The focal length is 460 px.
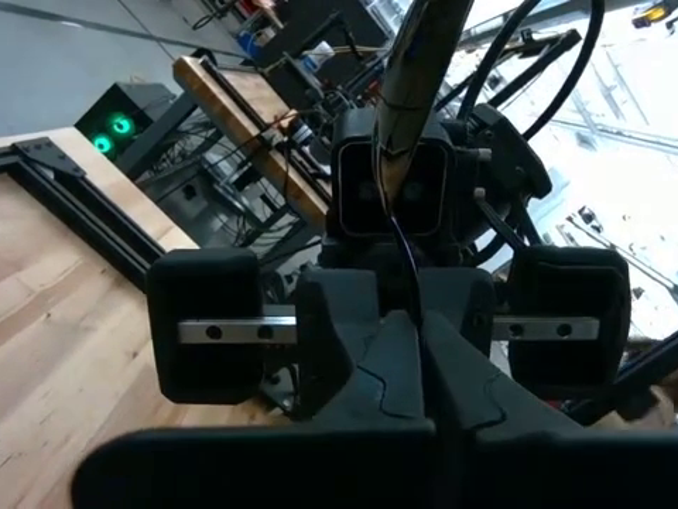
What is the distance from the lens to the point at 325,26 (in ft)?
9.770

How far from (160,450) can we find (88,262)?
22.40 inches

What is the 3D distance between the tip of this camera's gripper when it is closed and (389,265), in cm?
8.6

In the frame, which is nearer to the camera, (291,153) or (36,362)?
(36,362)

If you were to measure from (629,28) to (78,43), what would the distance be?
3795 millimetres

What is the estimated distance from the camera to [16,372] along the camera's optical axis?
1.286ft

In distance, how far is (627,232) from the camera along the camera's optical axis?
4439mm

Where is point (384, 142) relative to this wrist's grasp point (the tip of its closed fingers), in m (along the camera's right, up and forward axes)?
(-0.006, 0.056, 0.037)

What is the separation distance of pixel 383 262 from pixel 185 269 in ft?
0.256

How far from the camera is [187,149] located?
8.318 ft

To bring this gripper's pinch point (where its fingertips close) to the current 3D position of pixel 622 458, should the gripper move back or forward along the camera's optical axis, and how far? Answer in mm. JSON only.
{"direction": "back", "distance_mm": 75}

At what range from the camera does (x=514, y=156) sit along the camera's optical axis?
0.260 m

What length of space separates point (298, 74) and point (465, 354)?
291.4 centimetres

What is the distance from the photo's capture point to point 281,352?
0.193m

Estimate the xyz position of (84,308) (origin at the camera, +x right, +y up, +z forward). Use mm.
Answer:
(-258, -56, 490)

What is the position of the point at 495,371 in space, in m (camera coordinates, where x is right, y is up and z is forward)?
(0.026, -0.019, 0.073)

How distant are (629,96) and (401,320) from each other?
468.6cm

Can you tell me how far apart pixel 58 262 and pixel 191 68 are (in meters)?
1.139

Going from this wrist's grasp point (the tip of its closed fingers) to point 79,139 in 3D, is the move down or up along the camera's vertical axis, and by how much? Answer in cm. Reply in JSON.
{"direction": "up", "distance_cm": 18.3}

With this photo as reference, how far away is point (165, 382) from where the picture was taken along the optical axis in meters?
0.188

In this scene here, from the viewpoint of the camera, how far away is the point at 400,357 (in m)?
0.080

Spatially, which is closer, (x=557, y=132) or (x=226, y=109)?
(x=226, y=109)

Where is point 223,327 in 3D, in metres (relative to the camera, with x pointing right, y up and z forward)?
(-0.044, -0.029, 0.184)

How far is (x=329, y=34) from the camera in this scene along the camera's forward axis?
308.9cm

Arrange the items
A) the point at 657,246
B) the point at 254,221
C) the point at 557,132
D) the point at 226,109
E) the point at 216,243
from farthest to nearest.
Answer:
the point at 557,132 > the point at 657,246 > the point at 254,221 > the point at 216,243 > the point at 226,109

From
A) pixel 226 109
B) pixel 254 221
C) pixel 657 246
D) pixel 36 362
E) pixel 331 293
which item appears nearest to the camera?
pixel 331 293

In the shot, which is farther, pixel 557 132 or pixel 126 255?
pixel 557 132
